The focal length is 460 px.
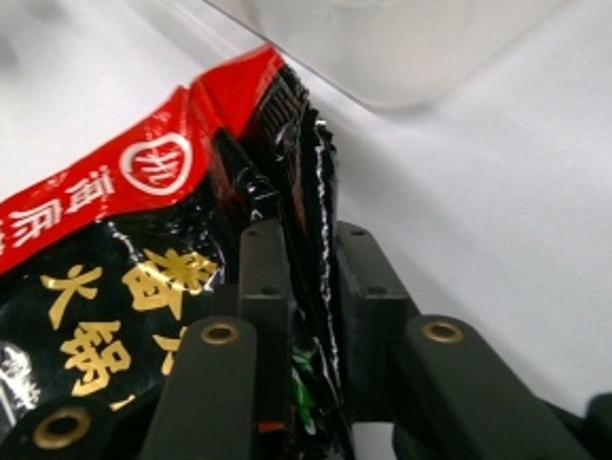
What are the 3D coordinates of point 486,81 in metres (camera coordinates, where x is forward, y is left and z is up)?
(0.171, -0.064, 0.053)

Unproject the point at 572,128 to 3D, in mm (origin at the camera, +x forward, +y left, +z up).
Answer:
(152, -84, 32)

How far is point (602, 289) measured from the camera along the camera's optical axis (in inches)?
4.90

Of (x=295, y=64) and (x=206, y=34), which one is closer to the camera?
(x=295, y=64)

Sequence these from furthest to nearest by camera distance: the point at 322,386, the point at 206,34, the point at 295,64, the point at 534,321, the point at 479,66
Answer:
the point at 206,34, the point at 295,64, the point at 479,66, the point at 534,321, the point at 322,386

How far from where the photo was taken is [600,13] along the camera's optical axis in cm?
17.6

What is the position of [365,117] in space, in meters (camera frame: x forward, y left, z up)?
(0.177, -0.022, 0.043)

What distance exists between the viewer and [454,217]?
5.73 inches

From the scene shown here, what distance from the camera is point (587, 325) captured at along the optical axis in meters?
0.12

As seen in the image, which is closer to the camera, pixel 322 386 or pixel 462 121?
pixel 322 386

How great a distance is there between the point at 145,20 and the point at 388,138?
183 millimetres

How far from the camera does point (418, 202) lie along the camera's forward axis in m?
0.15

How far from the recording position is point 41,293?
132 mm

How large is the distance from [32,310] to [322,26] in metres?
0.13

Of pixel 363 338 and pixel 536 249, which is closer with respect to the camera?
pixel 363 338

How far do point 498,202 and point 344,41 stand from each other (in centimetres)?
6.9

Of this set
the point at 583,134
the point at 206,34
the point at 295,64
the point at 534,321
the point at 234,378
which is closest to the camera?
the point at 234,378

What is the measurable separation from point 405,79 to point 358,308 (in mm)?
110

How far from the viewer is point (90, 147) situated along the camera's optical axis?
212mm

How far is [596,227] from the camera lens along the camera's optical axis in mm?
133

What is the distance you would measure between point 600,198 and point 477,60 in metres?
0.07

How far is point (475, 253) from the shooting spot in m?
0.14

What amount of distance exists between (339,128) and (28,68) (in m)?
0.22
